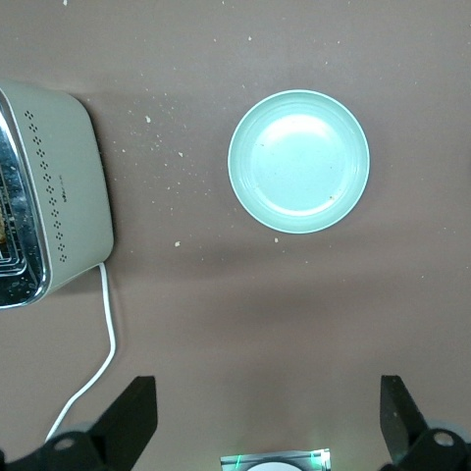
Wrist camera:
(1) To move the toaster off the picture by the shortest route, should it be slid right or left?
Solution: left
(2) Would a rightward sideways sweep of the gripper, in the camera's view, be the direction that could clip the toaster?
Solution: no
